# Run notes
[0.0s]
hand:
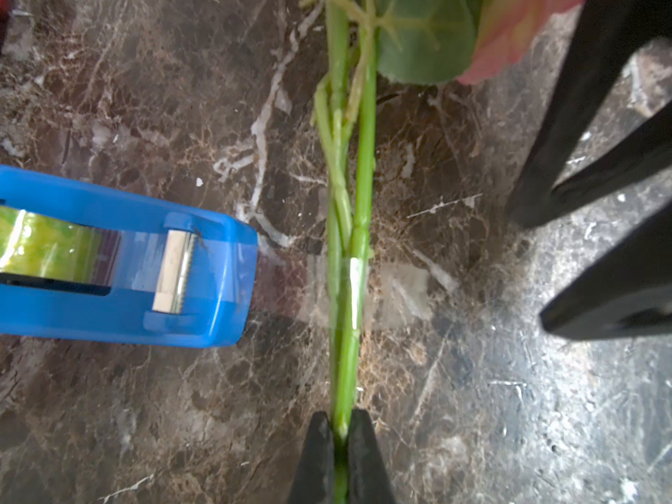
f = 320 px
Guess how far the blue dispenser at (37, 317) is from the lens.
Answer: approximately 108 millimeters
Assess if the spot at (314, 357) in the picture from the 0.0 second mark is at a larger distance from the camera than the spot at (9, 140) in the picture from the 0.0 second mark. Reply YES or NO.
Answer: NO
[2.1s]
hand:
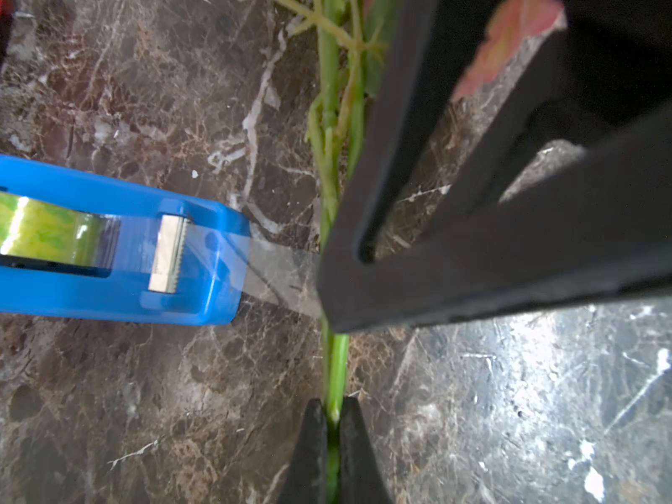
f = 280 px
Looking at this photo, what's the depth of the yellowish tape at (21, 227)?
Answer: approximately 90 millimeters
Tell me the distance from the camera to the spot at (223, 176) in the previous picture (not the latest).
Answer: approximately 153 millimeters
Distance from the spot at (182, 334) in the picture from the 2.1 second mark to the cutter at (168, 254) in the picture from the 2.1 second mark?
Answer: approximately 56 millimeters
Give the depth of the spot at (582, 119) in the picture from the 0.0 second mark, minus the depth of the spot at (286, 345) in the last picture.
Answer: -44 millimeters
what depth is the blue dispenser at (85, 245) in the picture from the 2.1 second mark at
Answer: approximately 104 millimeters
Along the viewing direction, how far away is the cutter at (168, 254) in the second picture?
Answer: approximately 96 millimeters
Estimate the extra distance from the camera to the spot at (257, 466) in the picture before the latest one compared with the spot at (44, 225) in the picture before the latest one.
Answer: approximately 29 millimeters
